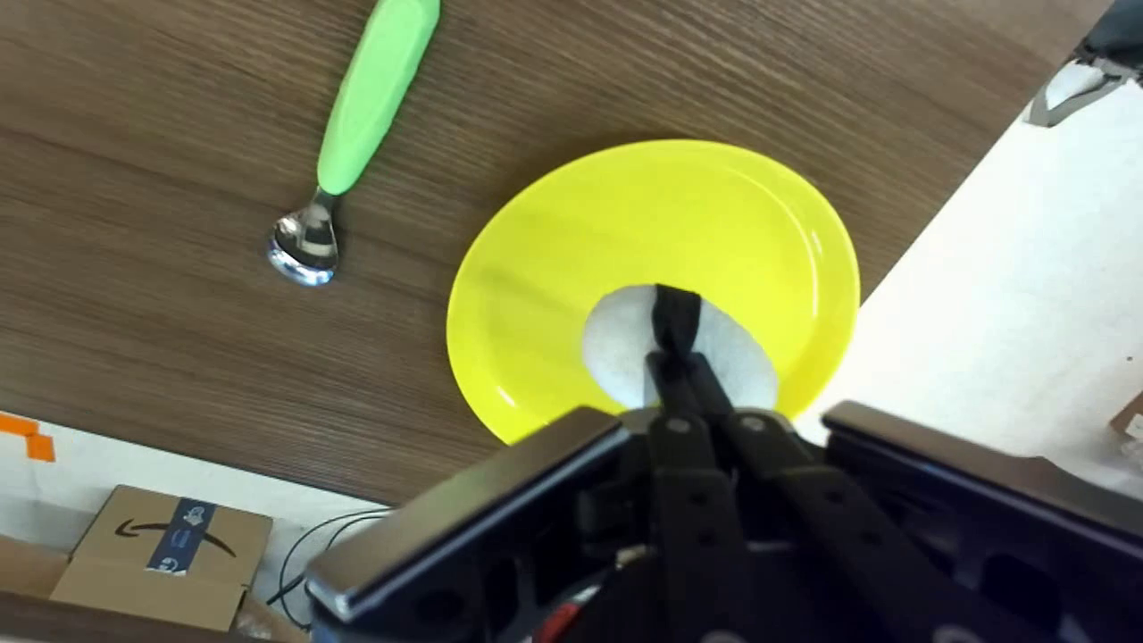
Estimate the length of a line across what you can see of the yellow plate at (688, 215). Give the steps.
Physical span ≈ 17.8 cm
Edge pixels: (449, 304), (857, 266)
Span in the image = √((857 − 449)² + (304 − 266)²) = 410 px
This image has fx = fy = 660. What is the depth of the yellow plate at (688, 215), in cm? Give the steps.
Distance = focal length × physical span ÷ span in the image = 660 × 17.8 ÷ 410 = 28.7 cm
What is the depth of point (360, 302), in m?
0.300
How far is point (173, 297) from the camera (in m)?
0.294
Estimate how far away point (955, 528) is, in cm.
10.8
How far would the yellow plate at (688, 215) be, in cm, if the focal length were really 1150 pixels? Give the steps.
Distance = focal length × physical span ÷ span in the image = 1150 × 17.8 ÷ 410 = 49.9 cm
